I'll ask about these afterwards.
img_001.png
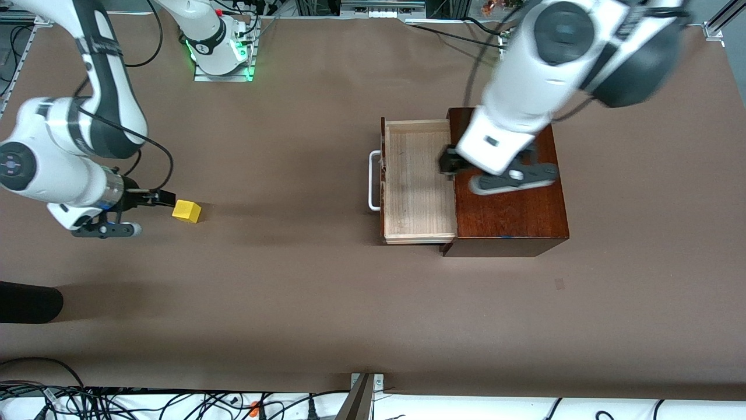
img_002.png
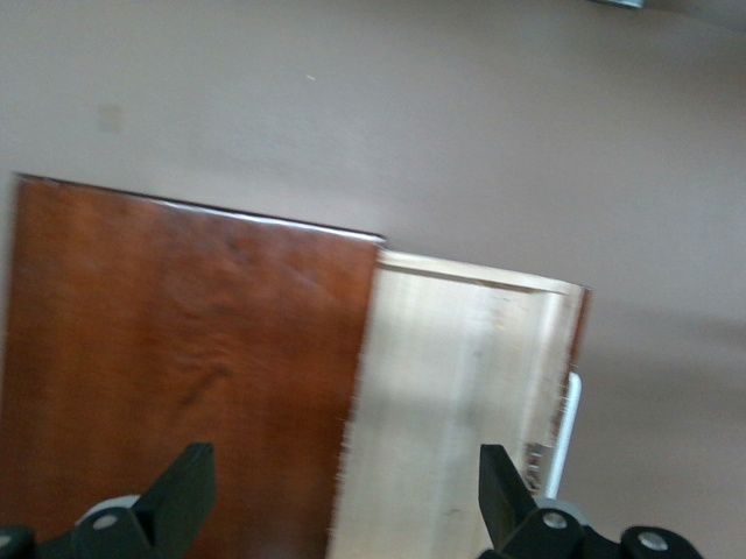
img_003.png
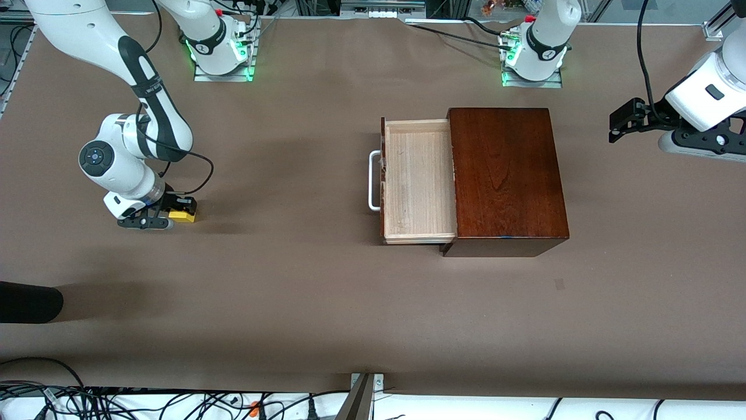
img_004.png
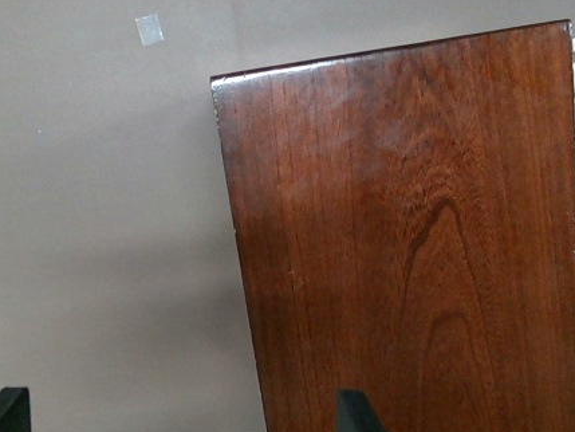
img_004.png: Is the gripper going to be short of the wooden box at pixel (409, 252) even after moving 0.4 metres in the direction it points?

no

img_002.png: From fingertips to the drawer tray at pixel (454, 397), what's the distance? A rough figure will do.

approx 0.29 metres

